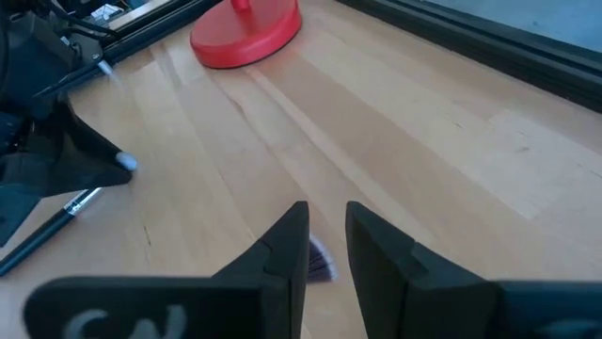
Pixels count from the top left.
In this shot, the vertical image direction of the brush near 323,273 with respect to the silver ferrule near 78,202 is down.
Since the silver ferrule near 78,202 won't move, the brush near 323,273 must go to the left in the image to meet it.
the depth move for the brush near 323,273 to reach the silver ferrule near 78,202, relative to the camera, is farther
